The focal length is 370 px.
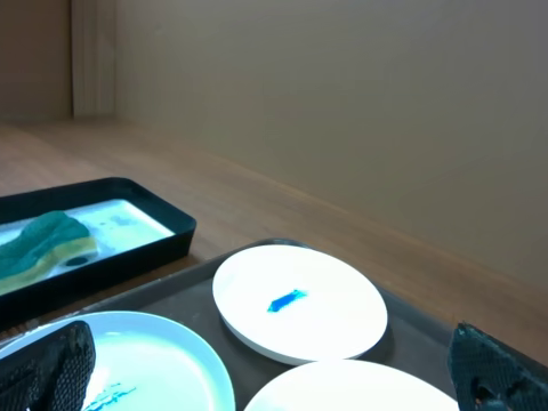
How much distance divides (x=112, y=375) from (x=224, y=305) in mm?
119

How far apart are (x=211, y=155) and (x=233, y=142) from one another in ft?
0.206

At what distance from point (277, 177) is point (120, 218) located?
0.350m

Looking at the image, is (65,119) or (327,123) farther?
(65,119)

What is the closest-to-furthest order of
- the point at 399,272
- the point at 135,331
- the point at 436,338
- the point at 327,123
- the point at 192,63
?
the point at 135,331 → the point at 436,338 → the point at 399,272 → the point at 327,123 → the point at 192,63

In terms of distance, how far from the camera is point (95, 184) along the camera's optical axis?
1.693 ft

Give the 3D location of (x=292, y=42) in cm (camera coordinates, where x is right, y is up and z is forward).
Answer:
(3.4, 29.8, 67.5)

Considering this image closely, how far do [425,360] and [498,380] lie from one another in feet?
1.071

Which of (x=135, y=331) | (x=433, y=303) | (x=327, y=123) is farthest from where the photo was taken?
(x=327, y=123)

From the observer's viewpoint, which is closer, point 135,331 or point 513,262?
point 135,331

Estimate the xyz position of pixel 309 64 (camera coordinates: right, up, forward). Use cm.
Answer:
(6.5, 25.5, 66.7)

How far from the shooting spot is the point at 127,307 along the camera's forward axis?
35.6 cm

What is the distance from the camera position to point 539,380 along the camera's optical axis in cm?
6.5

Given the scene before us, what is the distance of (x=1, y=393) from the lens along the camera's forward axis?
0.209 ft

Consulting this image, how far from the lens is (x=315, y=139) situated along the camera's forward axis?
69.6 centimetres

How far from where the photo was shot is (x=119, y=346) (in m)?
0.309

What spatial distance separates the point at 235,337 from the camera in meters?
0.351

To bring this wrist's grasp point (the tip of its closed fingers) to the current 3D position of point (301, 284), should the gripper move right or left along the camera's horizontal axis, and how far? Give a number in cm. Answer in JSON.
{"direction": "right", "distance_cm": 3.3}

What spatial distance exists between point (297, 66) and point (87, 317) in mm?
549

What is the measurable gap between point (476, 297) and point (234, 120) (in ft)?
1.837

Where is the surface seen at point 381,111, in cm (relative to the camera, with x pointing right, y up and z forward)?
(17.8, 15.6, 61.3)

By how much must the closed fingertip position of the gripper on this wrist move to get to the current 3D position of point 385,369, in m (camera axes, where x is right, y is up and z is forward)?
(0.094, -0.103, 0.214)

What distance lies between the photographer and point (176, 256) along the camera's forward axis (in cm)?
44.0

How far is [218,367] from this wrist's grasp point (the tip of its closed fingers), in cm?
22.5

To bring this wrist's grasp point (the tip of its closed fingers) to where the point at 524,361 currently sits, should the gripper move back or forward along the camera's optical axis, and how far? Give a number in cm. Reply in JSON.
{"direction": "back", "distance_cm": 2.3}

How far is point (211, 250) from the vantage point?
0.482m

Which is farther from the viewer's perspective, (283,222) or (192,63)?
(192,63)
